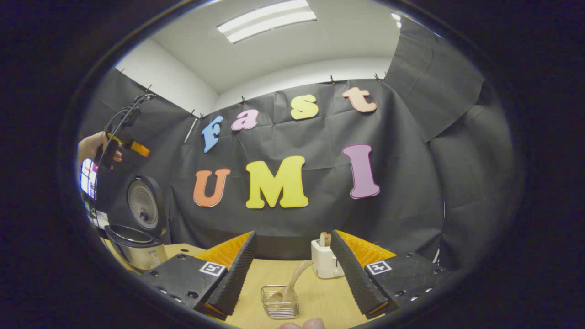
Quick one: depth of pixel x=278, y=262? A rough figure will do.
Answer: 64 centimetres
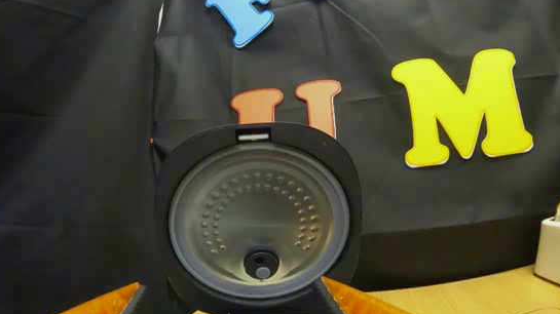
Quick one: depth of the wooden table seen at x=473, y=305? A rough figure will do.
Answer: 54 centimetres
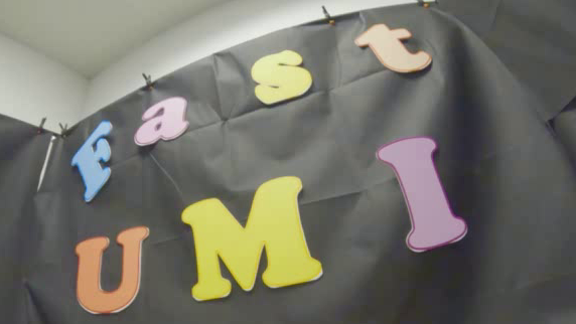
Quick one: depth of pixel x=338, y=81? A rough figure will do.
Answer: 100 centimetres
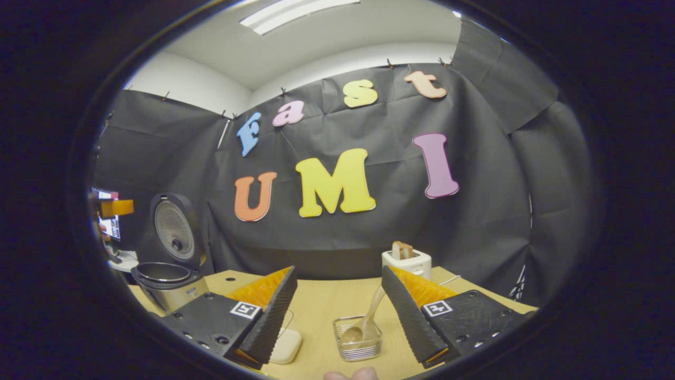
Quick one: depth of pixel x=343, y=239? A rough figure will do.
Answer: 70 centimetres
